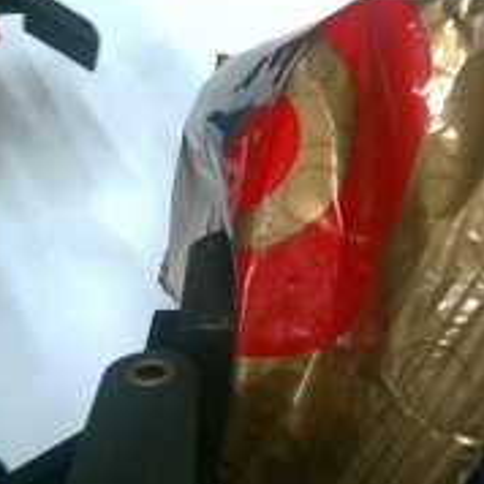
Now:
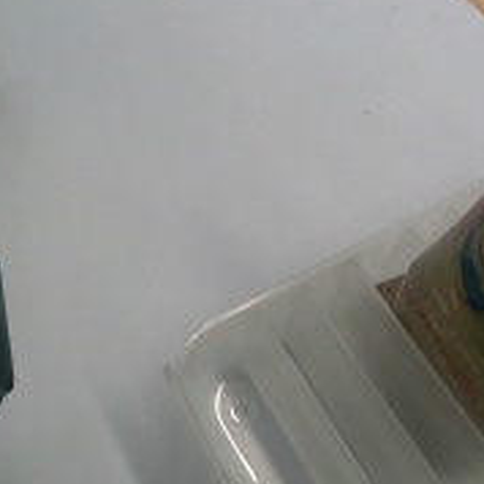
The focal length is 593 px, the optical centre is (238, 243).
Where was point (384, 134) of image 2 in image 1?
out of view
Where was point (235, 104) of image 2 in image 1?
hidden
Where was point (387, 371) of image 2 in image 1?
out of view
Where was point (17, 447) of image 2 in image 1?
out of view
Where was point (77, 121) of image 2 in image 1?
hidden
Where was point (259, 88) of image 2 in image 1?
out of view
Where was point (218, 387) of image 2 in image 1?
out of view
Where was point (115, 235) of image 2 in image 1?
hidden
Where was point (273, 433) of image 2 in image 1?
out of view
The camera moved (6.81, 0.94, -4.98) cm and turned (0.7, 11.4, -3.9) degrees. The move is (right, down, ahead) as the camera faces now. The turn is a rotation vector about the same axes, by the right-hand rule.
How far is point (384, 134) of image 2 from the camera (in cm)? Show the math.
In image 1: out of view, so can't triangulate
Depth by eye ≈ 36.0 cm
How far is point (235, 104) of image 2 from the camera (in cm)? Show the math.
In image 1: hidden, so can't triangulate
Depth by eye ≈ 36.9 cm
